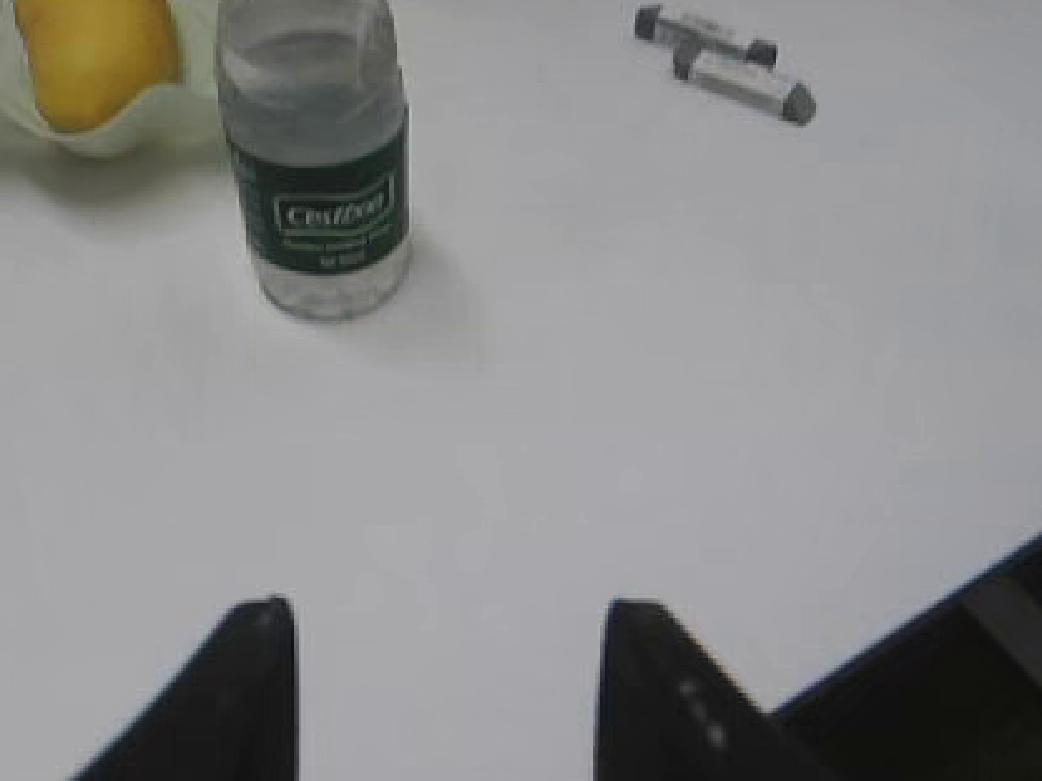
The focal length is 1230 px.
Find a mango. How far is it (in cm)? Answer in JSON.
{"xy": [96, 26], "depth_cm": 49.2}
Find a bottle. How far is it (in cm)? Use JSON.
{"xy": [307, 66], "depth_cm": 37.7}
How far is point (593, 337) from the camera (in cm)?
44.9
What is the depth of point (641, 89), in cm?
53.8
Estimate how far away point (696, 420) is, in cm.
42.4
